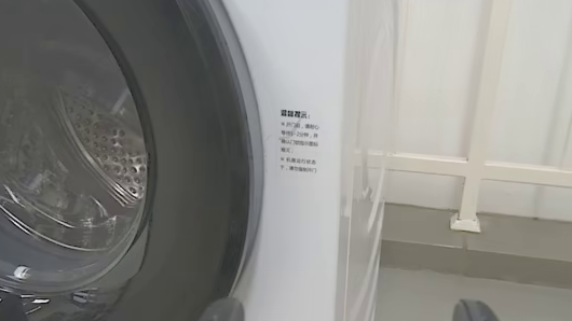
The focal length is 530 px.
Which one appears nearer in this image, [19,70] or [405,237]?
[19,70]

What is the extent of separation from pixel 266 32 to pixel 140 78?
0.10m

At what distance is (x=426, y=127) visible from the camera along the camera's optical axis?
1.40 m

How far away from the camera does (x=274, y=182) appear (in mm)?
432

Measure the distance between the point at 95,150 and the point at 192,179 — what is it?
0.14m

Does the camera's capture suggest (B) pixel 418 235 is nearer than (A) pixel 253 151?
No

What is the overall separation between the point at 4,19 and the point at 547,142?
1.24 metres

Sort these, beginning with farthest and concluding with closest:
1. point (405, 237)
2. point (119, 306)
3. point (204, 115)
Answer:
point (405, 237)
point (119, 306)
point (204, 115)

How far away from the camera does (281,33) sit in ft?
1.32

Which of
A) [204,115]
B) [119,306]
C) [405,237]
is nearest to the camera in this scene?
[204,115]

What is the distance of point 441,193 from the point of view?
1429mm

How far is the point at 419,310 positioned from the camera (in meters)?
1.07

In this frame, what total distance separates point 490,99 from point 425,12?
0.869 feet

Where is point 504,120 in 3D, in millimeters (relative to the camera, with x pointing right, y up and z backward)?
(553, 105, -1360)

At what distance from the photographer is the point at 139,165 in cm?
48.2

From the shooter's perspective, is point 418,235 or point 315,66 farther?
point 418,235

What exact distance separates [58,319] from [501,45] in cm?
108.2

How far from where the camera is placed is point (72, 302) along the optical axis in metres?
0.51

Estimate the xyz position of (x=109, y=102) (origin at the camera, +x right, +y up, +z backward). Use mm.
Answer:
(-146, 45, -470)

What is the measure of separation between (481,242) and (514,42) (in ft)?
1.60

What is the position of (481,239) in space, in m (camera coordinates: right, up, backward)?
(0.483, -0.191, -1.278)

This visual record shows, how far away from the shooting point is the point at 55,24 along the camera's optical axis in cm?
46.3

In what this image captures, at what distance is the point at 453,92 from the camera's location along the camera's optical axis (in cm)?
135.7
